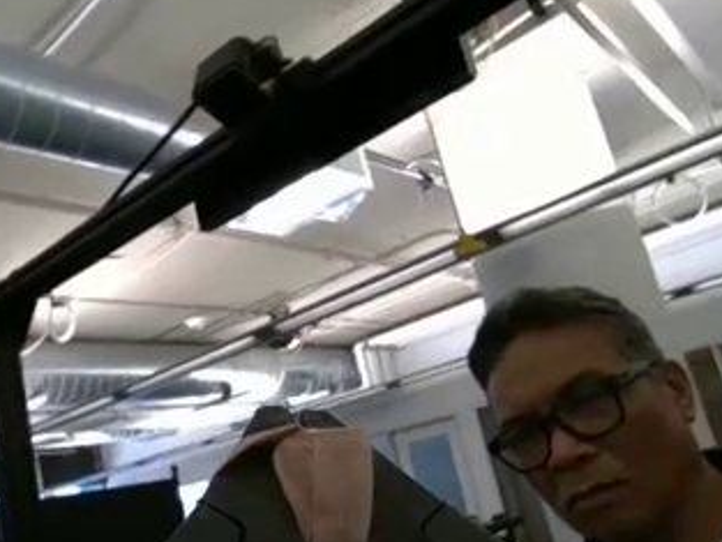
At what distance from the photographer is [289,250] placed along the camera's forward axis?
14.528 feet

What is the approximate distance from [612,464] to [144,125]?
1884 mm

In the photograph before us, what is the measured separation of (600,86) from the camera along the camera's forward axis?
345.4 centimetres

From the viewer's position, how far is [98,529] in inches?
100.02

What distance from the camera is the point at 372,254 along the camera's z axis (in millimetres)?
4876

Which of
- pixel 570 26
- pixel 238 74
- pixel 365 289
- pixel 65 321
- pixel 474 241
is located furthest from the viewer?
pixel 65 321

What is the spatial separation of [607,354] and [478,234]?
1.85 meters

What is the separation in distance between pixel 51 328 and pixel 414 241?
2.34 m

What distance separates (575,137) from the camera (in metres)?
2.90

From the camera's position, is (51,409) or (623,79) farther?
(51,409)

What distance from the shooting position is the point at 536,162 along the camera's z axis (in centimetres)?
281.9

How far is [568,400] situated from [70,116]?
5.768ft

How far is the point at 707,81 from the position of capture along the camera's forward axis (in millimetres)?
3396

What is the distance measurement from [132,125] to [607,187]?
1.55 m

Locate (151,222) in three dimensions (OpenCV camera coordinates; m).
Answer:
(-0.174, -0.040, 0.603)

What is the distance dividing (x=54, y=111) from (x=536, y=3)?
5.571 feet

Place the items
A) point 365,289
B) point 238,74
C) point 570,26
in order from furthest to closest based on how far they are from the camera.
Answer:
point 365,289
point 570,26
point 238,74

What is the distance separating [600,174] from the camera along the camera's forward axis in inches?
113.89

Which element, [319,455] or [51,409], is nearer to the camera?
[319,455]

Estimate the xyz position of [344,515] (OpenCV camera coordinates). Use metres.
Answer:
(-0.002, 0.025, 0.075)

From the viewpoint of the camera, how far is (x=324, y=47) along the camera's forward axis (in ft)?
9.12

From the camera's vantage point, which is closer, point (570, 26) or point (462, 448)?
point (570, 26)

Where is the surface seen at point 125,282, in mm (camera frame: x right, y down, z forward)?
(-1374, 64, 4214)
